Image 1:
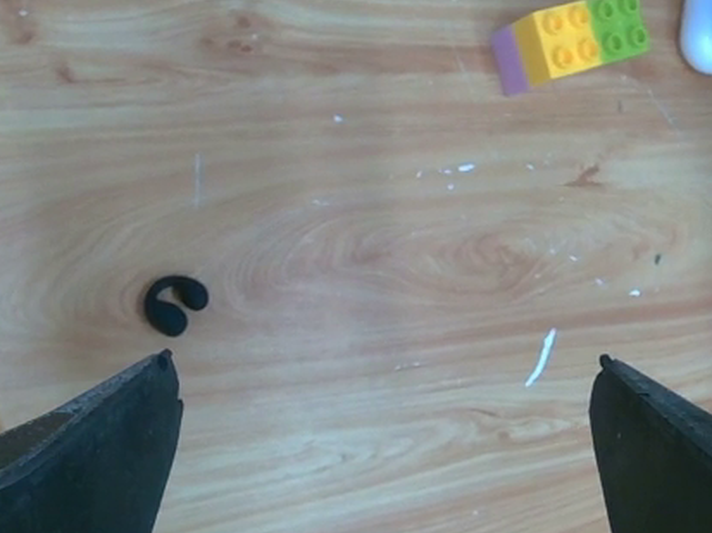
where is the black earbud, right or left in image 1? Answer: Left
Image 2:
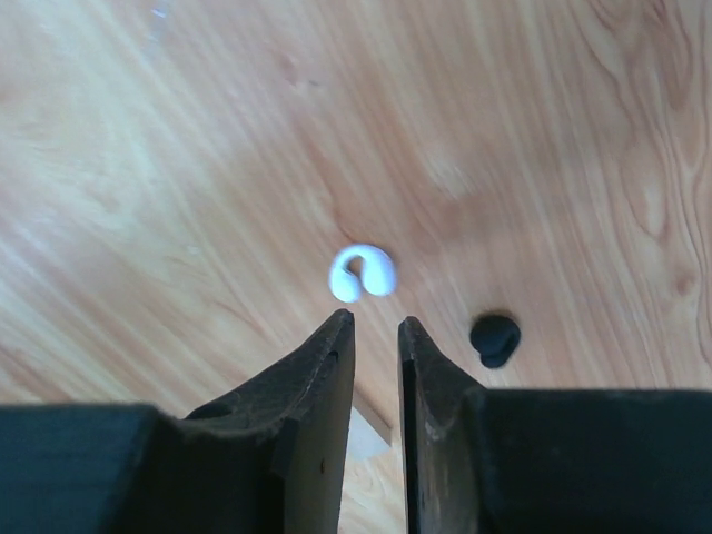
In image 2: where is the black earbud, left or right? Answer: Right
